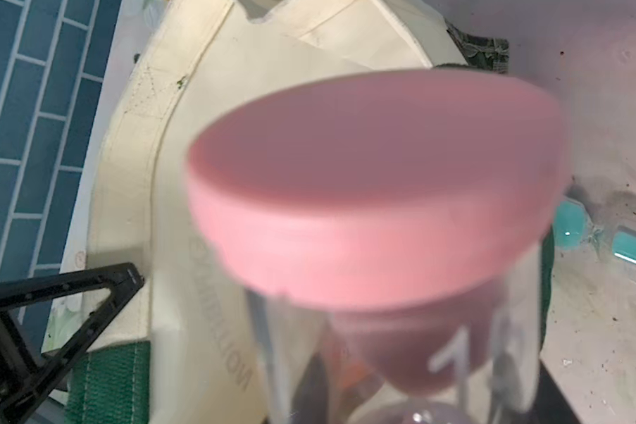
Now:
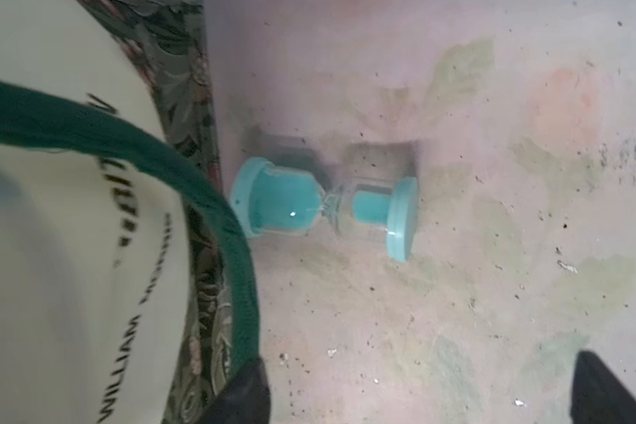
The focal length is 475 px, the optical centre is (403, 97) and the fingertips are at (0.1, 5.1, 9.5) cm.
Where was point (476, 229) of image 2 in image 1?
out of view
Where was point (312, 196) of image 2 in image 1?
[580, 224]
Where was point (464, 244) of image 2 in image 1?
out of view
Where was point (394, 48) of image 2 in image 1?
out of view
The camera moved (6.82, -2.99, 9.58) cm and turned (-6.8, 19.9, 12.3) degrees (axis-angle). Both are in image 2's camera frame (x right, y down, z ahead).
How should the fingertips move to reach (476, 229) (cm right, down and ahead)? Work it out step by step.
Same point in image 1: out of view, so can't triangulate
Estimated depth ≈ 28.7 cm
Right of the camera ≈ 4.4 cm
Down from the camera ≈ 7.4 cm
From the fingertips = (right, down, depth) - fingertips = (4.4, 7.4, 28.7) - (0.1, 5.1, 9.5) = (4.3, 2.3, 19.2) cm
Would the fingertips close on that exact spot? no
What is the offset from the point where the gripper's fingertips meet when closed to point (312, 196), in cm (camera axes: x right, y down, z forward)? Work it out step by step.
Same point in image 1: (580, 224)
Lens distortion: small
With the camera's turn undone = (580, 224) rotated by (6.8, -19.9, -12.3) degrees = (422, 139)
Shift in x = 422 - 312 = 110 px
Pixels from centre = 422 - 403 = 19 px
Depth = (focal length × move right - pixels from centre × move ahead) / shift = (475 × 6.82 - 19 × 9.58) / 110 = (3239.5 - 182.02) / 110 = 3057.48 / 110 = 27.8 cm
Right of the camera ≈ -5.4 cm
Down from the camera ≈ 5.4 cm
From the fingertips = (right, down, depth) - fingertips = (-5.4, 5.4, 27.8) - (0.1, 5.1, 9.5) = (-5.5, 0.3, 18.3) cm
Would the fingertips close on that exact spot? no
